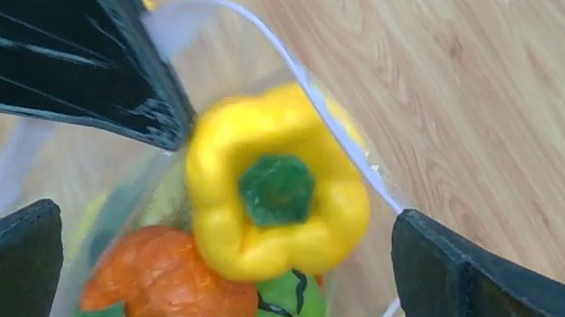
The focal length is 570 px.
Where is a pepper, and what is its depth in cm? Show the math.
Pixel: (276, 184)
Endpoints: (252, 97), (294, 268)
Span in the image = sqrt((294 - 252)**2 + (268 - 97)**2) = 176 px
True span ~ 6.1 cm
Depth = focal length * true span / span in the image = 570 * 6.1 / 176 = 19.8 cm
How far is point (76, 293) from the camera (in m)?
0.24
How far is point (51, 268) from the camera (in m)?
0.14
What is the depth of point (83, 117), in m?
0.18
